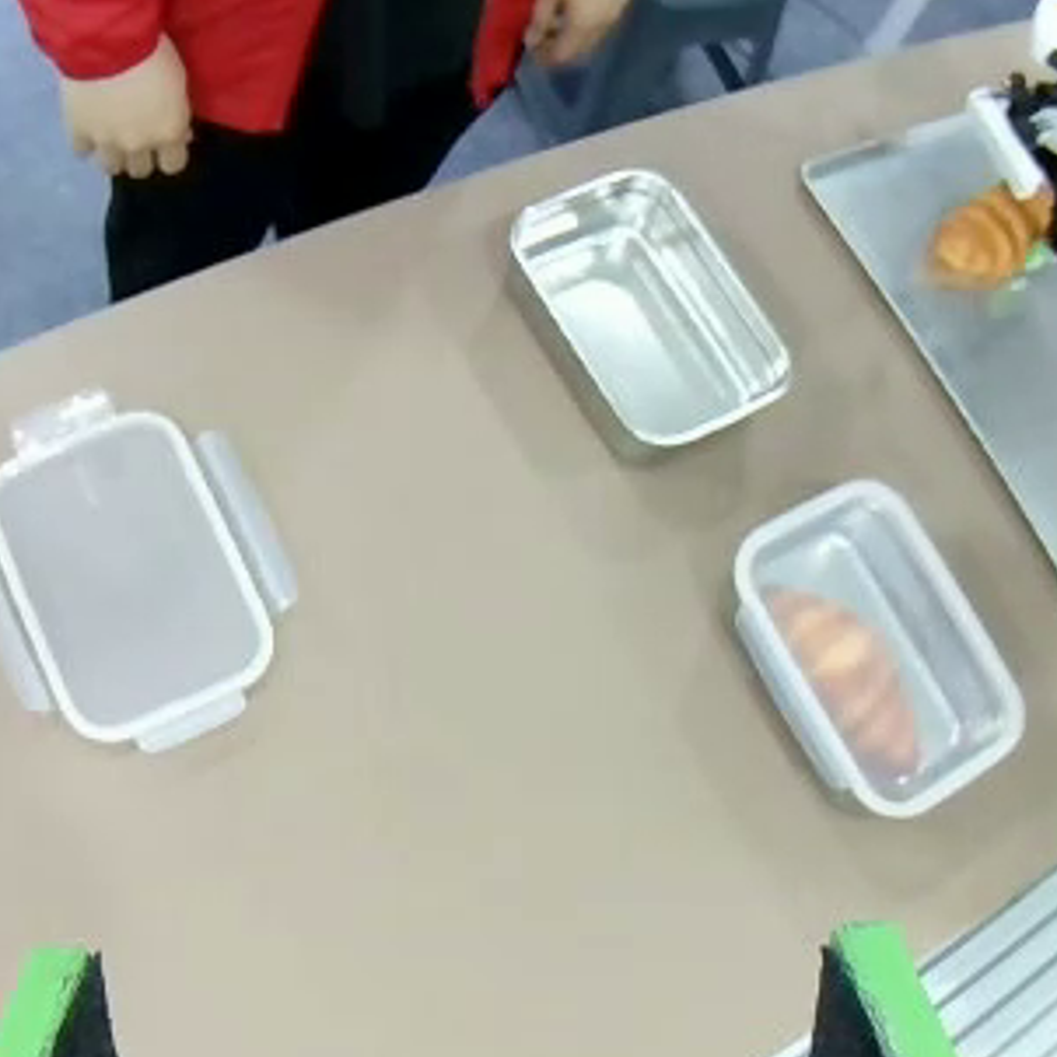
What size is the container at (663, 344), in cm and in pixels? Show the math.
Actual size: about 18.4 cm
Edge pixels: (565, 196), (720, 429)
Apparent size = sqrt((720 - 565)^2 + (429 - 196)^2) = 280 px
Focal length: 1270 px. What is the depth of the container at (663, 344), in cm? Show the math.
Depth = focal length * actual size / apparent size = 1270 * 18.4 / 280 = 83.5 cm
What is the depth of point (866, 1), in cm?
218.6
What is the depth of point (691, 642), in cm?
76.9
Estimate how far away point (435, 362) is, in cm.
79.7
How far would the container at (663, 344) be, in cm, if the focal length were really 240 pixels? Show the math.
Depth = focal length * actual size / apparent size = 240 * 18.4 / 280 = 15.8 cm
